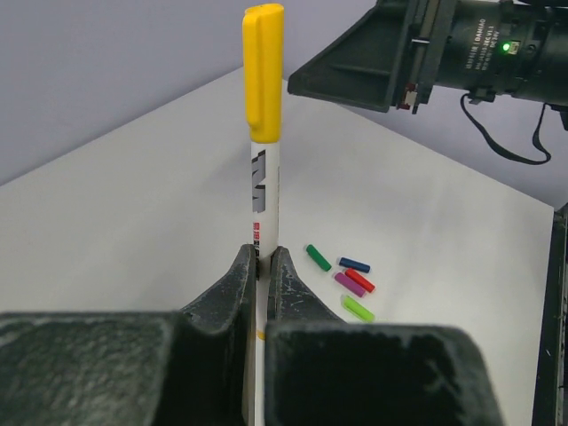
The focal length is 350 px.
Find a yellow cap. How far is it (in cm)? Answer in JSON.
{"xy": [263, 22], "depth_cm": 10.1}
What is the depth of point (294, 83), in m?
0.258
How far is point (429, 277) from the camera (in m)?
0.480
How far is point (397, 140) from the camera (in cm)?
69.5
